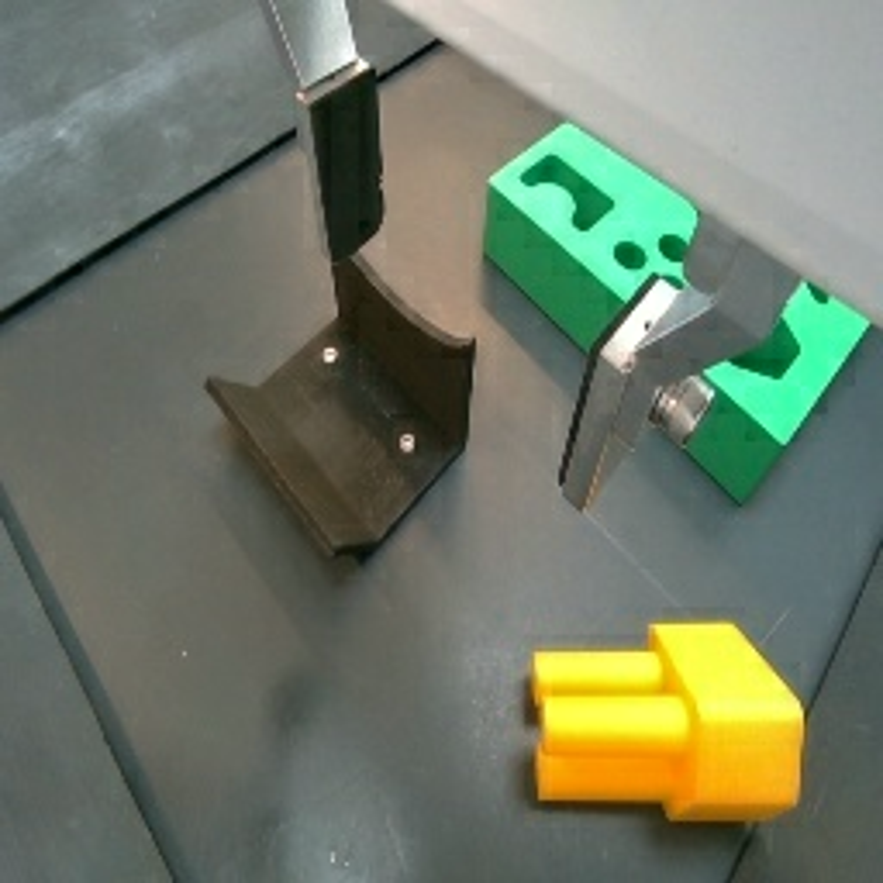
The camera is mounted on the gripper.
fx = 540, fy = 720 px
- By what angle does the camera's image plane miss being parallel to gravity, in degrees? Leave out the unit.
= 55
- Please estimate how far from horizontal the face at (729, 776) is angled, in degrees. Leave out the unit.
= 45
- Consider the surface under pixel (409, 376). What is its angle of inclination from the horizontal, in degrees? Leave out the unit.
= 87
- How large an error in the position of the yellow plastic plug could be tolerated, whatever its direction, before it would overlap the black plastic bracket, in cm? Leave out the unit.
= 9.5
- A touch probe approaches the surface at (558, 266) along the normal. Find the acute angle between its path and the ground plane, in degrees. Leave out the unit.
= 1
